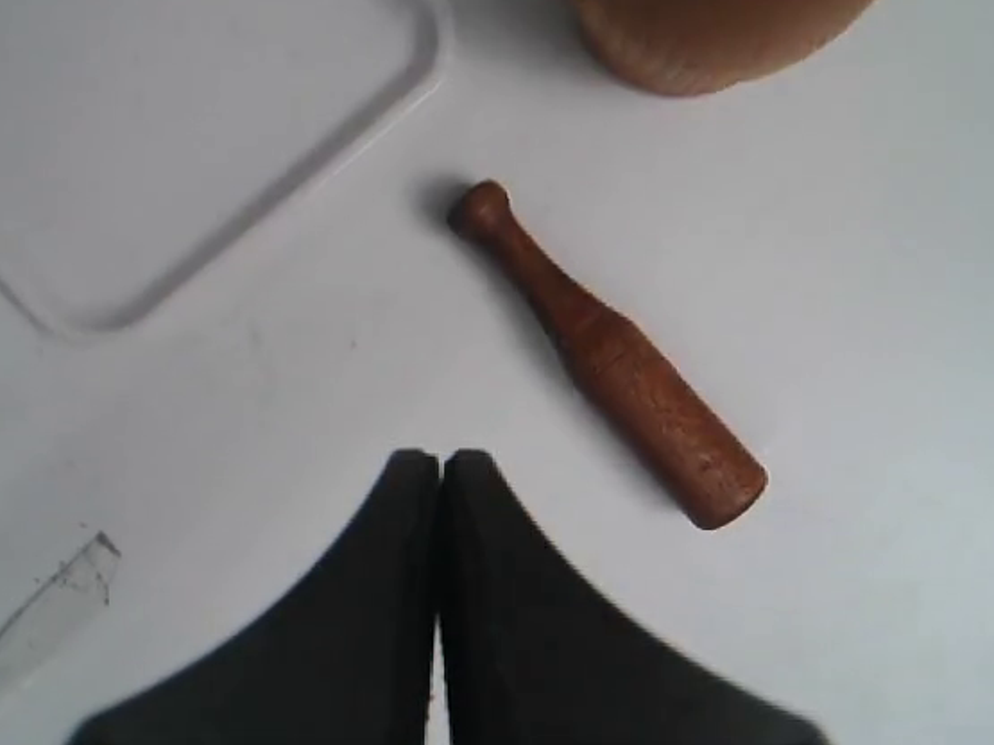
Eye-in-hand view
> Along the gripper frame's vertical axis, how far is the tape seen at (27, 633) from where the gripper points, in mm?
down by 150
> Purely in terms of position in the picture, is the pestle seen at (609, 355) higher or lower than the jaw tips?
higher
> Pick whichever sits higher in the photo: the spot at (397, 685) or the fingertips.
the fingertips
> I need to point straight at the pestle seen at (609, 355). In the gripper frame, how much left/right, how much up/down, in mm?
right by 61 / down by 43
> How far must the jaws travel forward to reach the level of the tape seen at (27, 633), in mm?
166
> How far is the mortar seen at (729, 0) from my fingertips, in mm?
183
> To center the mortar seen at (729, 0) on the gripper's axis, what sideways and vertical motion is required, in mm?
right by 80 / up by 69
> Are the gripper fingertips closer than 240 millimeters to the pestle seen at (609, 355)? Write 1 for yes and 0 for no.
1
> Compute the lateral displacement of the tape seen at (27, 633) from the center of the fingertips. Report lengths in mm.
left by 146
